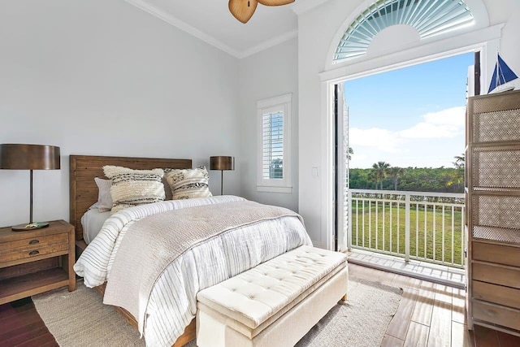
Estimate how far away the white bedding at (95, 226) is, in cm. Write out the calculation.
Edges: (108, 211), (86, 244)
Real size: about 40.0 cm
Apparent size = sqrt((108 - 86)^2 + (244 - 211)^2) = 40 px
Focal length: about 250 px
Depth = focal length * real size / apparent size = 250 * 40.0 / 40 = 250.0 cm
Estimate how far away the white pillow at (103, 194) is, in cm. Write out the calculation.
Edges: (102, 178), (104, 211)
Real size: about 35.4 cm
Apparent size = sqrt((104 - 102)^2 + (211 - 178)^2) = 33 px
Depth = focal length * real size / apparent size = 250 * 35.4 / 33 = 268.2 cm
